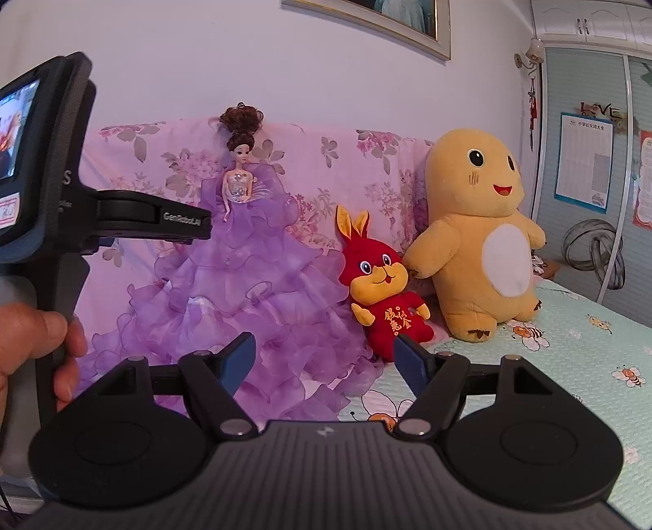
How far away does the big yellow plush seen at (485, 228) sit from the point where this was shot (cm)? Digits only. 74.0
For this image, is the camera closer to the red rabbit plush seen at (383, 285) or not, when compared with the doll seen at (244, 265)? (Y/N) N.
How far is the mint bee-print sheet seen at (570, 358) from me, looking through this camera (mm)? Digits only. 618
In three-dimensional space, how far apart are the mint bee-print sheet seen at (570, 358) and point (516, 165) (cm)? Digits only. 60.0
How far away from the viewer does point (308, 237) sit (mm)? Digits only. 699
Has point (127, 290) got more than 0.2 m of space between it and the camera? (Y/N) Y.
